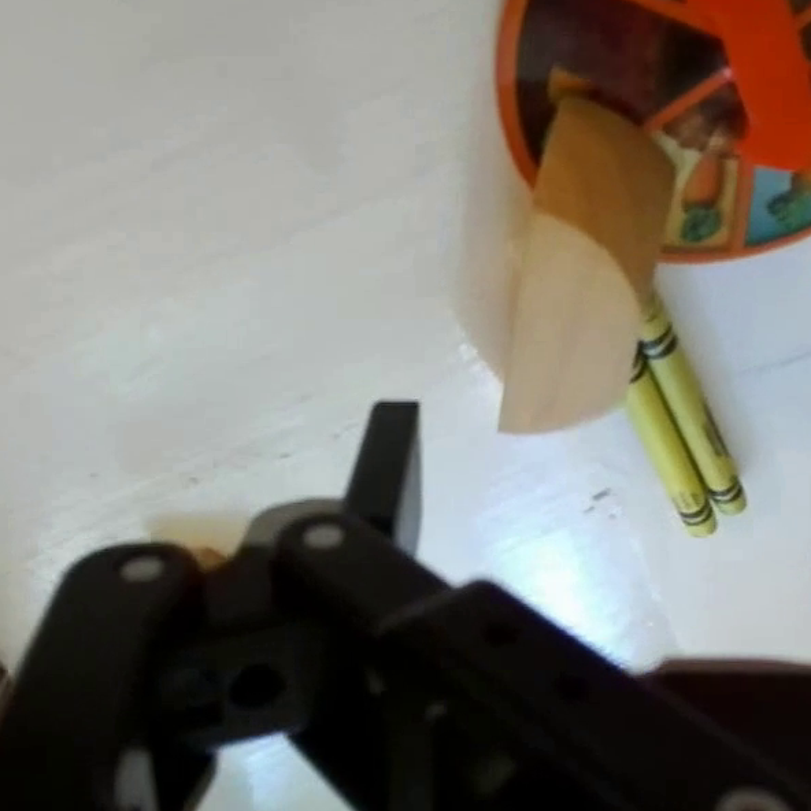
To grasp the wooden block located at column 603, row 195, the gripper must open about 23 millimetres.
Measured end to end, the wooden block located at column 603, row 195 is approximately 61 millimetres.
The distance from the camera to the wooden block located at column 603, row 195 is 174 millimetres.
